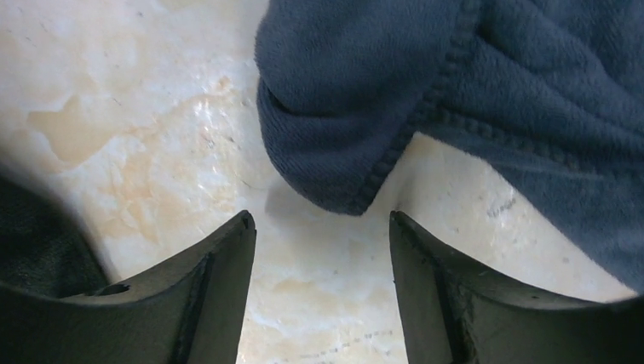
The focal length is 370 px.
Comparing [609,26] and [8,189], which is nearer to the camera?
[609,26]

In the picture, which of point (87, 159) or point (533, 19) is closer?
point (533, 19)

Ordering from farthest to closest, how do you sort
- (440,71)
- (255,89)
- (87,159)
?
(87,159), (255,89), (440,71)

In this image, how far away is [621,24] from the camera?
11.2 centimetres

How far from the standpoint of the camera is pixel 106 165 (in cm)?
16.8

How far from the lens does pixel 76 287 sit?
177 mm

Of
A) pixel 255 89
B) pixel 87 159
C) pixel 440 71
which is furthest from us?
pixel 87 159

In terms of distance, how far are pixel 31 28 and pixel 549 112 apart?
20.3 centimetres

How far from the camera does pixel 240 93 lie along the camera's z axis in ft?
0.483

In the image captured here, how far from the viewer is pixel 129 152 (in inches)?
6.46

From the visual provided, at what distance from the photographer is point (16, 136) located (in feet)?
0.560

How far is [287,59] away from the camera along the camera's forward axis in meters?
0.112

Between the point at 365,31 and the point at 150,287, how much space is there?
8.6 cm

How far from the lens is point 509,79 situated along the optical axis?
11.3 centimetres

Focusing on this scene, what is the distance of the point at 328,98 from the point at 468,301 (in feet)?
0.230

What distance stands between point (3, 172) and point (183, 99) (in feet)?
0.349

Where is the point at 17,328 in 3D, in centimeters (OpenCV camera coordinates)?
(-3.1, 1.5, 3.7)

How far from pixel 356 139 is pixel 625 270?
0.110 meters

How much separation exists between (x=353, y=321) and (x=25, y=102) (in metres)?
0.181

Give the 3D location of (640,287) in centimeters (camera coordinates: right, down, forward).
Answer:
(11.6, 3.9, 13.4)

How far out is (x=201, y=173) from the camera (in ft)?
0.531

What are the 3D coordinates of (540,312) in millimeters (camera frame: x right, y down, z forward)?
(28, 17, 47)

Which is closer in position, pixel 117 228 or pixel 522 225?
pixel 522 225
